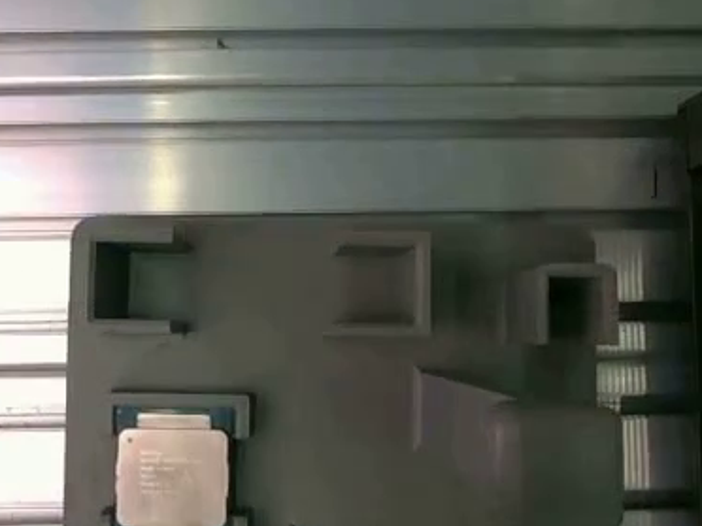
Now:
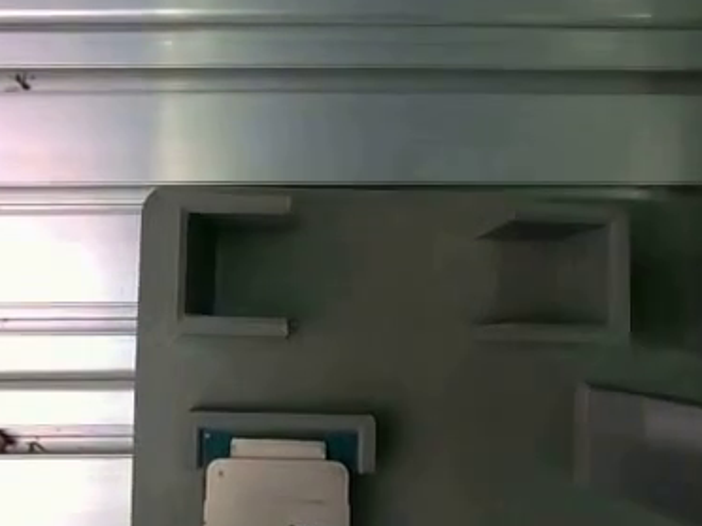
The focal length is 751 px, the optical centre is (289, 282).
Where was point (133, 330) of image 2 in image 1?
[64, 331]
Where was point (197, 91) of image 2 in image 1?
[117, 140]
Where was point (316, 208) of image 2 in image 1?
[208, 233]
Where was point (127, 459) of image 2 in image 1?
[61, 431]
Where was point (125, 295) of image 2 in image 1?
[59, 302]
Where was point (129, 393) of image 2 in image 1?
[62, 380]
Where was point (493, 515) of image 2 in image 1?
[348, 473]
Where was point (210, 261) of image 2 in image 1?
[123, 276]
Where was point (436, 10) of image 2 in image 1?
[306, 74]
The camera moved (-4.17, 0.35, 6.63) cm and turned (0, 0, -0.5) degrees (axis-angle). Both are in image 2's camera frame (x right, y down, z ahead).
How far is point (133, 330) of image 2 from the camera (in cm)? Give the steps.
Match in image 1: (64, 331)
Lens distortion: small
Corrected for the turn = (64, 331) rotated by (0, 0, 0.5) degrees = (64, 329)
Disparity in x = 64 − 133 = -69 px
Pixels from centre = 64 − 289 = -225 px
Depth = (focal length × move right − pixels from centre × move ahead) / disparity = (751 × (-4.17) − (-225) × 6.63) / (-69) = (-3131.67 − (-1491.75)) / (-69) = -1639.92 / (-69) = 23.8 cm
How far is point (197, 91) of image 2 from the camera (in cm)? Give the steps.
Match in image 1: (117, 140)
Lens distortion: small
Corrected for the turn = (117, 140) rotated by (0, 0, 0.5) degrees = (118, 139)
Disparity in x = 118 − 197 = -79 px
Pixels from centre = 118 − 289 = -171 px
Depth = (focal length × move right − pixels from centre × move ahead) / disparity = (751 × (-4.17) − (-171) × 6.63) / (-79) = (-3131.67 − (-1133.73)) / (-79) = -1997.94 / (-79) = 25.3 cm
